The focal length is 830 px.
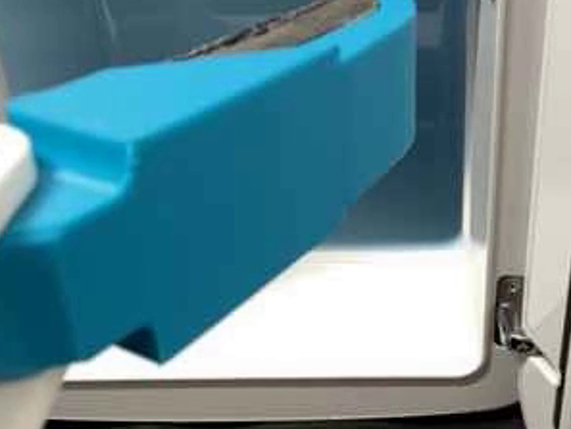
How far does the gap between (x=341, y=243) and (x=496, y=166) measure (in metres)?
0.143

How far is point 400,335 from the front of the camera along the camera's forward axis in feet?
1.180

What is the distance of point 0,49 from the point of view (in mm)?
372

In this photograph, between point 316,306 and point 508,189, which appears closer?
point 508,189

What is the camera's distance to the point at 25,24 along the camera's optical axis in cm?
40.0

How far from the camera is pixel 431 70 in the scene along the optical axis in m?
0.479

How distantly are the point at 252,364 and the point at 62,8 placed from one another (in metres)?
0.217

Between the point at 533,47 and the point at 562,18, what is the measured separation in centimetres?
1.8

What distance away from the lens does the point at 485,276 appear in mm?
315

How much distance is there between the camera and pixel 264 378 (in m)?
0.352

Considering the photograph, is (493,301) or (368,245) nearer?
(493,301)

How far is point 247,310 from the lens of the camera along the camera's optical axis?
38.7cm

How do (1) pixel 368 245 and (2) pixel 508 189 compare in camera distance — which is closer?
(2) pixel 508 189

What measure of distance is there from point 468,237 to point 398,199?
0.188ft

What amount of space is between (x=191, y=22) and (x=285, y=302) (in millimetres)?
193

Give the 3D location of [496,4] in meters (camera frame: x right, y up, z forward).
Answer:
(0.067, 0.067, 0.260)

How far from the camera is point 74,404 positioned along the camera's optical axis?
0.372 m

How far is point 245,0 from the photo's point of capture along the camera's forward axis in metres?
0.480

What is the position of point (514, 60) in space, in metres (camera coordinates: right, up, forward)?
(0.074, 0.050, 0.263)

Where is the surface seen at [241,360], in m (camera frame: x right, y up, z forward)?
(-0.018, -0.061, 0.361)

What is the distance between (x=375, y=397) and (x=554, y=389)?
83 millimetres
